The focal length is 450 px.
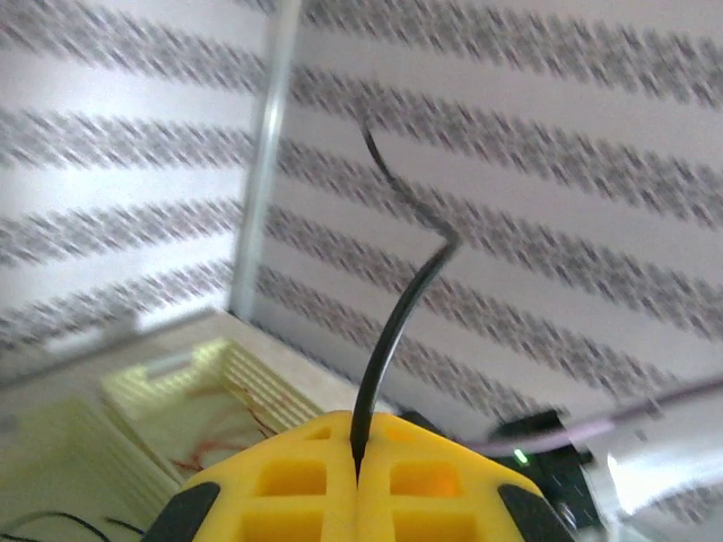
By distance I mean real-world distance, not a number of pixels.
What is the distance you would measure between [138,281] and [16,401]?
0.25m

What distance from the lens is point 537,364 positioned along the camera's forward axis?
704 millimetres

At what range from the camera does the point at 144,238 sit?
73.8cm

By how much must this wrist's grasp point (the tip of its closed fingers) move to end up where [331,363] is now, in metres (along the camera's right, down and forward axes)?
(-0.047, 0.147, 0.822)

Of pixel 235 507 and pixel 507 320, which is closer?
pixel 235 507

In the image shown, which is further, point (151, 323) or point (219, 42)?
point (151, 323)

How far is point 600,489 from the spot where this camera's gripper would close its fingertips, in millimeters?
278

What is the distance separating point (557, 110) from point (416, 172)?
8.90 inches

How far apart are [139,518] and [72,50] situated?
56.0 centimetres

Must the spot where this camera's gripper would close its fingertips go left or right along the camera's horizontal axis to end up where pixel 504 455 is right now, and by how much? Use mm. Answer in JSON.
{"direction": "right", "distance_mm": 107}

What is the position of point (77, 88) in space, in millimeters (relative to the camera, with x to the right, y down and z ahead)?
(-355, -239, 564)

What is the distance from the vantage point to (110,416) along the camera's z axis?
539 mm

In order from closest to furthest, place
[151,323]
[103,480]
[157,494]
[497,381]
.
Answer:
1. [157,494]
2. [103,480]
3. [497,381]
4. [151,323]

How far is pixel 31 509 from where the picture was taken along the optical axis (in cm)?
46.6

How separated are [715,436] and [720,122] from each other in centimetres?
43.5

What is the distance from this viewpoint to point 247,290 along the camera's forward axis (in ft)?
3.20

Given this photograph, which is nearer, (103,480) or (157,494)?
(157,494)

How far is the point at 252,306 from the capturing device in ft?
3.27

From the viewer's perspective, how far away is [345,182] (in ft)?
2.65

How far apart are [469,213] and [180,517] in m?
0.69

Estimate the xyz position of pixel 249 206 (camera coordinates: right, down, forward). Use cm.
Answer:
(-21.3, -14.0, 90.2)

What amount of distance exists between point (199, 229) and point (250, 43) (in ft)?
1.12

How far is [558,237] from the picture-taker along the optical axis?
2.127 ft

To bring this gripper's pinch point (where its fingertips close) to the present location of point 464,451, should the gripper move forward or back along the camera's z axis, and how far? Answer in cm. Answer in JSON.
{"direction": "back", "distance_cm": 1.9}

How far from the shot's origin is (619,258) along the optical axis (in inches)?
24.19

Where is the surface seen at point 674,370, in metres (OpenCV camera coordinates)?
(0.446, 0.134, 0.610)

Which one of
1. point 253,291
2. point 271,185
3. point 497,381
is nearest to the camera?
point 497,381
